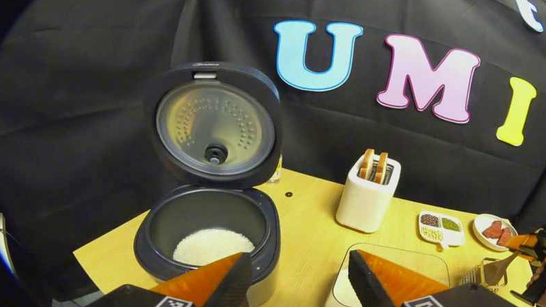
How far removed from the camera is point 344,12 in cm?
61.1

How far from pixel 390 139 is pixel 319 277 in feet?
1.79

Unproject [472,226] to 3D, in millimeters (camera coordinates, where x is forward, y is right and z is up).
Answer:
(444, 623, -271)

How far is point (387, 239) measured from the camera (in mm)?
473

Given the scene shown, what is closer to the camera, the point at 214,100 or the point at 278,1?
the point at 214,100

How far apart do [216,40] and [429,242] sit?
43.99 inches

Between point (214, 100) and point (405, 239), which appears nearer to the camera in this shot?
point (214, 100)

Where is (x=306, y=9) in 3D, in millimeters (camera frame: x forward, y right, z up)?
(665, 104, 621)

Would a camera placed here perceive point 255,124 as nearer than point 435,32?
Yes

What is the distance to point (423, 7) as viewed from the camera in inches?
18.40

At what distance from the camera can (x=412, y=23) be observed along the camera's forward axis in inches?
20.23

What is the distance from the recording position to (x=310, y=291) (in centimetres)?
33.6

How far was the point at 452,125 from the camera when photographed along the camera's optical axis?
54.6 centimetres

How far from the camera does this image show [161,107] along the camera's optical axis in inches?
12.21

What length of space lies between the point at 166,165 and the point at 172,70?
209 mm

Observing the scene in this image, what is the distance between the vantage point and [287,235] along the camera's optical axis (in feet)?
1.66

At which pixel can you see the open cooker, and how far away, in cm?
[208, 226], 42.1 cm

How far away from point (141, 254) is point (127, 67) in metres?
0.83
